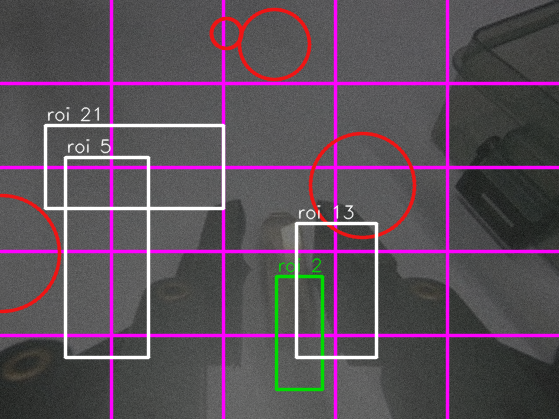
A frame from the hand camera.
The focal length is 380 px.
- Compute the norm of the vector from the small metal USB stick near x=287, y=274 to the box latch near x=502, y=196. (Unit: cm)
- 6.3 centimeters
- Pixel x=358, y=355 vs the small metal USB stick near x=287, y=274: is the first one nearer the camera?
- yes
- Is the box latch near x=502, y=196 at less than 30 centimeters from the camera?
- yes
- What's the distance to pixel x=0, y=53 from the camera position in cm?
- 17.6 centimeters
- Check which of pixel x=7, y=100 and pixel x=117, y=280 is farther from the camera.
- pixel x=7, y=100
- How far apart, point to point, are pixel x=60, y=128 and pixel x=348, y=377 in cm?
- 14.2 centimeters
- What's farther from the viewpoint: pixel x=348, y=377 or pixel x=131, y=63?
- pixel x=131, y=63
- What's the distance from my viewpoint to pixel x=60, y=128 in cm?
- 14.9 centimeters
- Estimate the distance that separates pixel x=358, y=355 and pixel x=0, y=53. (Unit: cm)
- 21.3 centimeters
